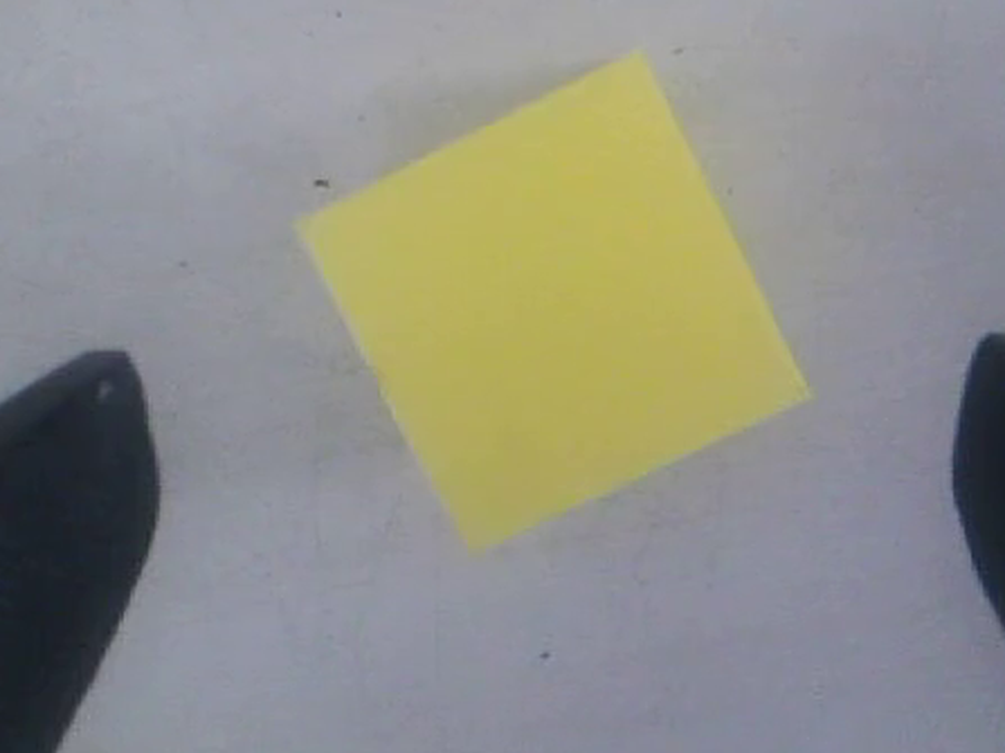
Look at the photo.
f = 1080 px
Measure the width of the yellow cube from the image. Measure in metres. A rough figure will do.

0.06 m.

